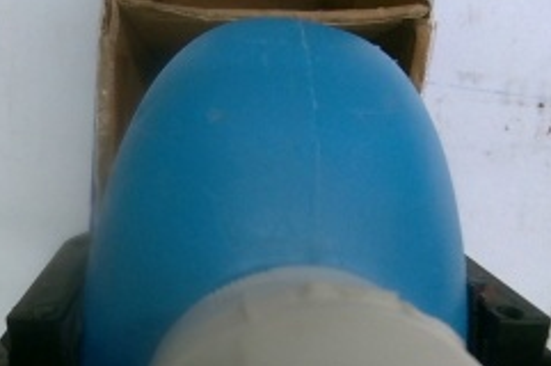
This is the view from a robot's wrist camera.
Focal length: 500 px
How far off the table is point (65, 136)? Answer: Its height is 0 mm.
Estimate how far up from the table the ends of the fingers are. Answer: The tips are 217 mm up.
